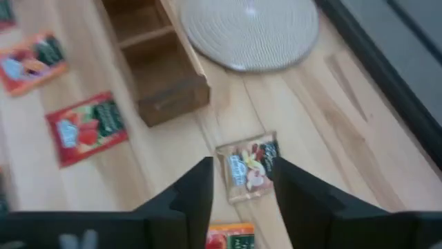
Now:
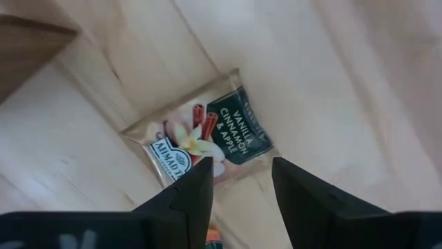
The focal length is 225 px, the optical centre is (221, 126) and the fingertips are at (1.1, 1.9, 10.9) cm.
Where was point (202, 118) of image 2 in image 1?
[256, 150]
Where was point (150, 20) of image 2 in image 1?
[239, 105]
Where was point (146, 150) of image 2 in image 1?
[225, 159]
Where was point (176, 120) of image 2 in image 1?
[243, 148]
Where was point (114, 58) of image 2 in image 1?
[219, 117]
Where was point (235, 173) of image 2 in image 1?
[270, 185]
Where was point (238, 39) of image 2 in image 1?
[276, 120]
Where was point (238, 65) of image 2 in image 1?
[276, 130]
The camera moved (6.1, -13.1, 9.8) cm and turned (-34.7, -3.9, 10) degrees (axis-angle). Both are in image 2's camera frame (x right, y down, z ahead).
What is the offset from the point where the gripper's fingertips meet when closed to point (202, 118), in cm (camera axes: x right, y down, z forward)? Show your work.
In image 1: (256, 150)
Lens distortion: small
With the camera's turn undone = (256, 150) rotated by (34.7, 3.9, -10) degrees = (269, -6)
Shift in y = -6 - 118 = -124 px
Pixels from centre = -6 - 126 = -132 px
Depth = (focal length * move down - pixels from centre * move ahead) / shift = (225 * (-13.1) - (-132) * 9.8) / (-124) = (-2947.5 - (-1293.6)) / (-124) = -1653.9 / (-124) = 13.3 cm
Right of the camera = (x - centre x) * depth / focal length = (202 - 221) * 13.3 / 225 = -1.1 cm
Down from the camera = (y - centre y) * depth / focal length = (118 - 126) * 13.3 / 225 = -0.5 cm
From the fingertips = (right, down, depth) - fingertips = (-1.1, -0.5, 13.3) - (1.1, 1.9, 10.9) = (-2.2, -2.4, 2.4) cm
Is that point where the fingertips would close? no
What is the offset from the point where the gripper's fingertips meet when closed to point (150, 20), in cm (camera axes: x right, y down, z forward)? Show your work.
In image 1: (239, 105)
Lens distortion: small
With the camera's turn undone = (239, 105) rotated by (34.7, 3.9, -10) degrees = (243, -69)
Shift in x = 243 - 150 = 93 px
Pixels from centre = 243 - 221 = 22 px
Depth = (focal length * move right - pixels from centre * move ahead) / shift = (225 * 6.1 - 22 * 9.8) / 93 = (1372.5 - 215.6) / 93 = 1156.9 / 93 = 12.4 cm
Right of the camera = (x - centre x) * depth / focal length = (150 - 221) * 12.4 / 225 = -3.9 cm
Down from the camera = (y - centre y) * depth / focal length = (20 - 126) * 12.4 / 225 = -5.8 cm
From the fingertips = (right, down, depth) - fingertips = (-3.9, -5.8, 12.4) - (1.1, 1.9, 10.9) = (-5.0, -7.7, 1.5) cm
Is that point where the fingertips would close? no
